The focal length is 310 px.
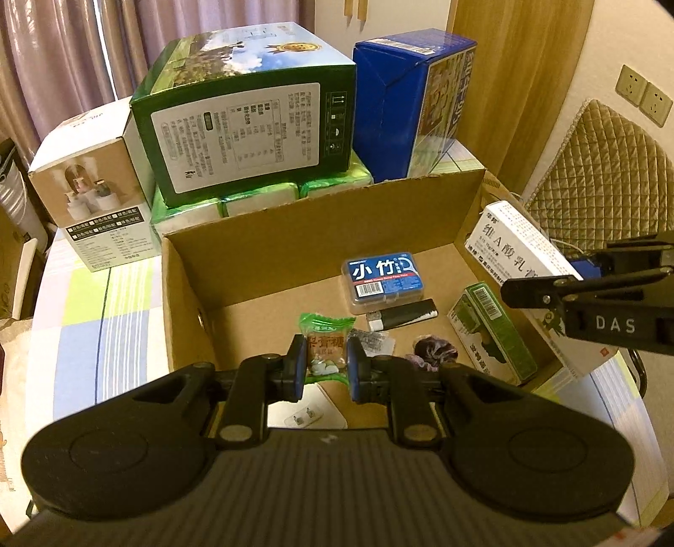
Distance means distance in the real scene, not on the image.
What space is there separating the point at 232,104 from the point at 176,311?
174mm

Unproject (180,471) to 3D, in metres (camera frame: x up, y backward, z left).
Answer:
(-0.039, -0.046, 0.029)

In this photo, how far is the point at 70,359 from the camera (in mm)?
275

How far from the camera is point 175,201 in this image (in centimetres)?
28.8

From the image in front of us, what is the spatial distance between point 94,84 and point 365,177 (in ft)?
4.004

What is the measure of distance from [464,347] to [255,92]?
1.078ft

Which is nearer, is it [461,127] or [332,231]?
[332,231]

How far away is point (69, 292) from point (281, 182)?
1.118ft

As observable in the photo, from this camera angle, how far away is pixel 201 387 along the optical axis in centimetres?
7.7

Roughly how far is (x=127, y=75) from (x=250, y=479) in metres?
1.318

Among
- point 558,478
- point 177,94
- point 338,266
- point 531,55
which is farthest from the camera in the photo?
point 531,55

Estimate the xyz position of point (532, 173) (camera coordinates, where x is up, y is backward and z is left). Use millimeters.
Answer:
(319, -856, -670)

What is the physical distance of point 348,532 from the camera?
0.118 ft

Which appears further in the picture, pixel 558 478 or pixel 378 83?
pixel 378 83

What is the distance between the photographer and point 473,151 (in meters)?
0.695

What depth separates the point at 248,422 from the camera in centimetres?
6.4

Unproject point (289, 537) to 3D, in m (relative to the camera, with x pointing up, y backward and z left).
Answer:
(-0.041, -0.035, 0.006)

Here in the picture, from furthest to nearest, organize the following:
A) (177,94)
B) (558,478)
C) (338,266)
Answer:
(338,266) > (177,94) > (558,478)

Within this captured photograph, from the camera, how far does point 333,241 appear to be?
314mm

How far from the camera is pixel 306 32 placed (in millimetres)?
318

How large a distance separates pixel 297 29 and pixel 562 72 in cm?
74.4

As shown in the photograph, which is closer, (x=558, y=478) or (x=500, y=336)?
(x=558, y=478)

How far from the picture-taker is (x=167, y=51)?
29.1 cm
